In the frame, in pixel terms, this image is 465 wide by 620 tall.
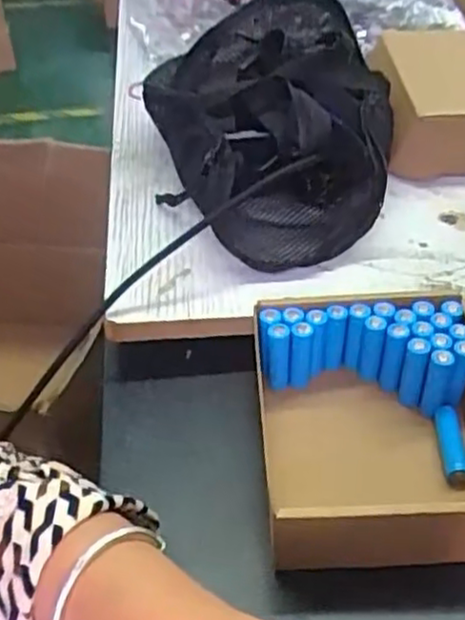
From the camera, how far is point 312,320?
433 mm

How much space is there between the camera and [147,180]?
1.896ft

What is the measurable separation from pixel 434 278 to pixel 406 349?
9.1 centimetres

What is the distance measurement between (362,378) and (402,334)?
0.053 meters

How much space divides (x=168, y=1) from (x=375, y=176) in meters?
0.369

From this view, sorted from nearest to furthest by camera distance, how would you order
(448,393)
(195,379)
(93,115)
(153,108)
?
(448,393) < (195,379) < (153,108) < (93,115)

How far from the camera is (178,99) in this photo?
0.540 m

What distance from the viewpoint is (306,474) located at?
1.353ft

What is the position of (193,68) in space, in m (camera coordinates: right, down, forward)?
(-0.031, -0.199, 0.596)

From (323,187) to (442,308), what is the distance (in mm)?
141

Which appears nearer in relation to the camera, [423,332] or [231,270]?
[423,332]

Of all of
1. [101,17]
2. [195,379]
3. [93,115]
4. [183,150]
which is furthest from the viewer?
[101,17]

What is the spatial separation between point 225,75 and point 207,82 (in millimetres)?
17

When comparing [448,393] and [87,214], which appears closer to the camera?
[448,393]

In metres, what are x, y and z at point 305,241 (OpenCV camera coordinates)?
(0.054, -0.050, 0.519)

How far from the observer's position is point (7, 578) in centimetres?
28.8

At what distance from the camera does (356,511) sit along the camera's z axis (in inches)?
13.00

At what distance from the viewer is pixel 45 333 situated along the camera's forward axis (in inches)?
34.11

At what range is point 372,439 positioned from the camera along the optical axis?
42.8 cm

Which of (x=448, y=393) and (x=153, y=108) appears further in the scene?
(x=153, y=108)

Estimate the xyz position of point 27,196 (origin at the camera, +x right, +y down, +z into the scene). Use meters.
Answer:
(-0.214, -0.118, 0.749)

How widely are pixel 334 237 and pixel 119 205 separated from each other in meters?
0.172

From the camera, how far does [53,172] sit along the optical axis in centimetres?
71.6
